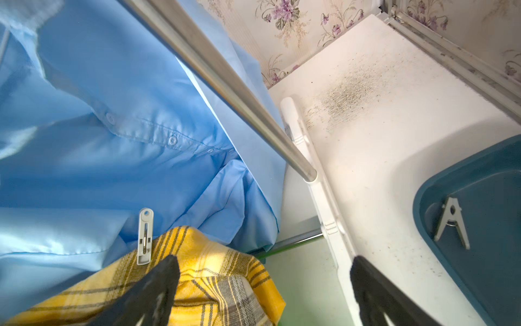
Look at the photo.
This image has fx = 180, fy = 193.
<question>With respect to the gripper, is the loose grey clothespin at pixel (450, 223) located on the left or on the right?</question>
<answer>Easy: right.</answer>
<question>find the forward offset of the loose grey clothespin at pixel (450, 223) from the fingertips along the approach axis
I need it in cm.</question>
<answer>Approximately 11.1 cm.</answer>
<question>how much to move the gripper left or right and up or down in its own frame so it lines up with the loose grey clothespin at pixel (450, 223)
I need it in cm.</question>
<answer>You'd move 23.4 cm right and 7.7 cm down.</answer>
